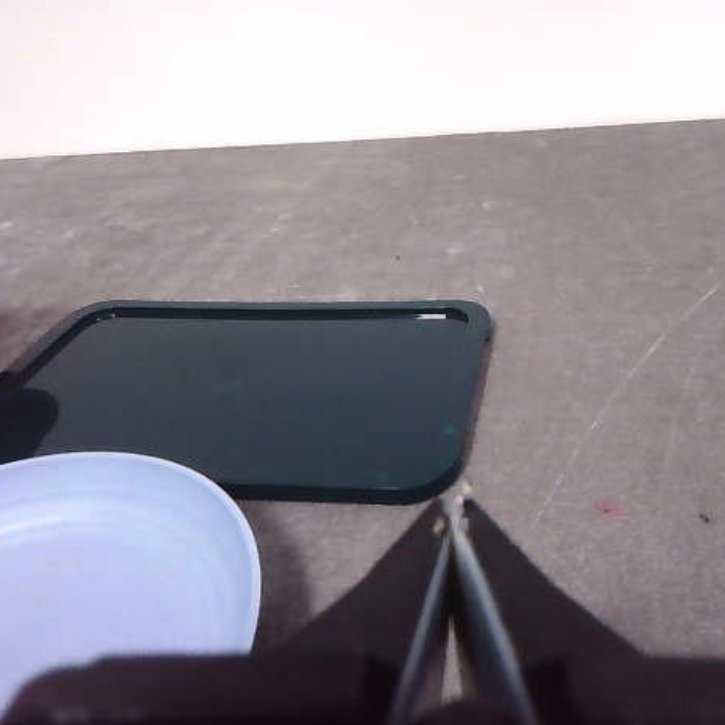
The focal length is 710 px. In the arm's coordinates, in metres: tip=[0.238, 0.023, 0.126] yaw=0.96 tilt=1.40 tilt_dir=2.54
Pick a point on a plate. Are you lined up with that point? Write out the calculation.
Plate: at (81, 556)
Where the gripper would land if lowered vertically: below the picture
Error right in the picture: about -0.160 m
Error up in the picture: about 0.126 m
Picture right, in the arm's axes = (cos(yaw), sin(yaw)) = (cos(0.96), sin(0.96)) = (0.574, 0.819)
Picture up, in the arm's axes = (-sin(yaw), cos(yaw)) = (-0.819, 0.574)
Move = error right * picture right + error up * picture up = -0.160 * (0.574, 0.819) + 0.126 * (-0.819, 0.574) = (-0.195, -0.059) m
New position = tip + move = (0.238, 0.023) + (-0.195, -0.059) = (0.043, -0.036) m
Distance to move = sqrt((-0.195)^2 + (-0.059)^2) = 0.204 m
Lined up (within 0.02 m)? 0.204 >= 0.02, so no
